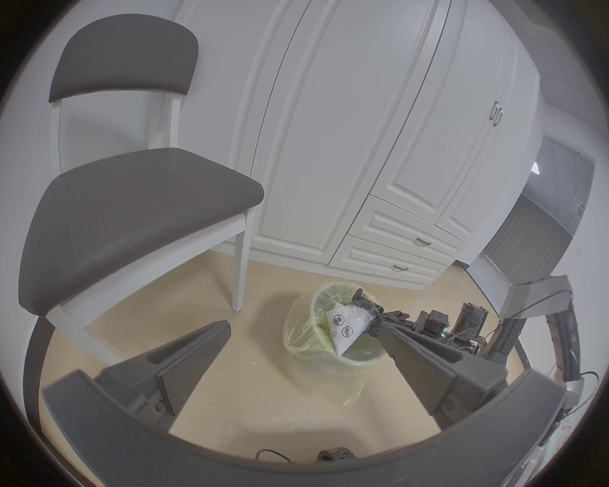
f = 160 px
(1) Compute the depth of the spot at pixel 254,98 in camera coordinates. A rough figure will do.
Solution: around 34 centimeters
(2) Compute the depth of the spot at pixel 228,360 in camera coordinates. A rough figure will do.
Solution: around 39 centimeters
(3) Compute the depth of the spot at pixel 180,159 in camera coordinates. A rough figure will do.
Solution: around 28 centimeters
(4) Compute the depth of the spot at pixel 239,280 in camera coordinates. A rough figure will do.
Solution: around 41 centimeters
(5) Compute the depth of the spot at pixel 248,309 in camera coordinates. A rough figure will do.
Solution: around 54 centimeters
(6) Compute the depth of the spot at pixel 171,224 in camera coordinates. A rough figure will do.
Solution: around 14 centimeters
